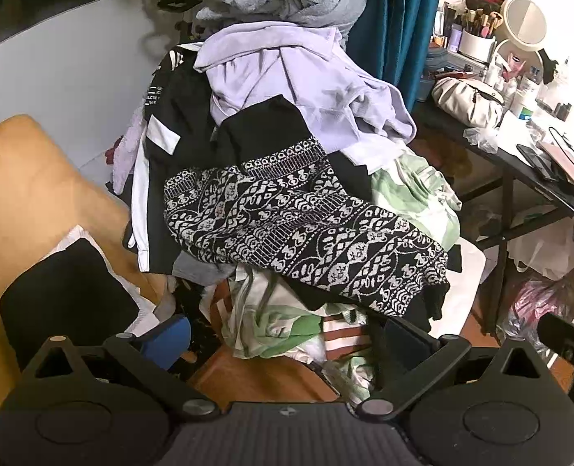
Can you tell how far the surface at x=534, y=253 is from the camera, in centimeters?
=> 87.8 centimeters.
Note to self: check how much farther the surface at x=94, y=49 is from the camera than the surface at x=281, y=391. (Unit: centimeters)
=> 32.7 centimeters.
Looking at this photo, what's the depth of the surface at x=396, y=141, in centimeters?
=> 57.4 centimeters.
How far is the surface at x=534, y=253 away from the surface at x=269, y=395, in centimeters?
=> 108.8 centimeters.
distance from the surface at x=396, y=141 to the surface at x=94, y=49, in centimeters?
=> 166.3 centimeters.
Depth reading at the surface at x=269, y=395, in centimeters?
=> 88.7 centimeters.
